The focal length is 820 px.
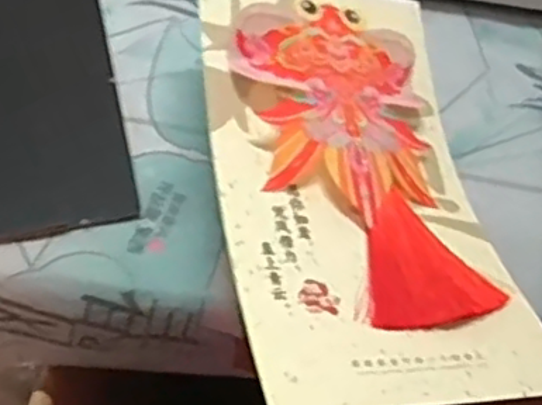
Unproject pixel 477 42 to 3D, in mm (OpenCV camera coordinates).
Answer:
(157, -121, 620)

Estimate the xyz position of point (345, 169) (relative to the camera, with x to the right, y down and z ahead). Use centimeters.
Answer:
(4.4, -1.9, 48.4)

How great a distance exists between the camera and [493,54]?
613mm

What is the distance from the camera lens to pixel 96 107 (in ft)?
1.879

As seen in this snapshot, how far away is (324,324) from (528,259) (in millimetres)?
178

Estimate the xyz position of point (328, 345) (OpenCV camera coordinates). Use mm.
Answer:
(29, 71, 405)

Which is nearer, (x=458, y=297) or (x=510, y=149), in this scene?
(x=458, y=297)

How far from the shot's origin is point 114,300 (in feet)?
1.632

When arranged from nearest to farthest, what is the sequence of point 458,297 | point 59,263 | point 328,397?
1. point 328,397
2. point 458,297
3. point 59,263

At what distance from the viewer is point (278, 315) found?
1.348 feet

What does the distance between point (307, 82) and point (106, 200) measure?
5.90 inches

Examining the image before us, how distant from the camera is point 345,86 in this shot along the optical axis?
0.517 meters

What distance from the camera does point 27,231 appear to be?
1.693 ft

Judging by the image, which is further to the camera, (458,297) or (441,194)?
(441,194)

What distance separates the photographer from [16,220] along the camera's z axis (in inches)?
20.47

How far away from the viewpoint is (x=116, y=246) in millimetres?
512

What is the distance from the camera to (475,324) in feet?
1.434

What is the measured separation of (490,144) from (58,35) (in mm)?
325

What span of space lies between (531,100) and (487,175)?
2.97 inches

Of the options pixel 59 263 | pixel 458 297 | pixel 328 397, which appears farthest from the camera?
pixel 59 263

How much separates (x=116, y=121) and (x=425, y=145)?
211 mm

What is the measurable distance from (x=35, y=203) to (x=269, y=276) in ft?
0.604

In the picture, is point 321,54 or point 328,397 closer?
point 328,397
